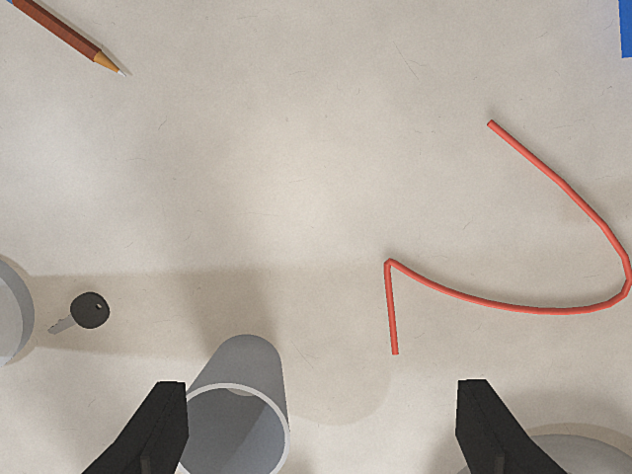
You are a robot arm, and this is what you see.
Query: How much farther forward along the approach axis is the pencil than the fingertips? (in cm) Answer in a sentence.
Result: It's 21.6 centimetres.
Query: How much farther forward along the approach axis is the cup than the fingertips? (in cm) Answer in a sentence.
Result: It's 20.6 centimetres.
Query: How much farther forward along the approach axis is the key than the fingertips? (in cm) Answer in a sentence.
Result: It's 22.6 centimetres.
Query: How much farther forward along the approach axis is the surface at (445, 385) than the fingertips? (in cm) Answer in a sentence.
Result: It's 23.1 centimetres.
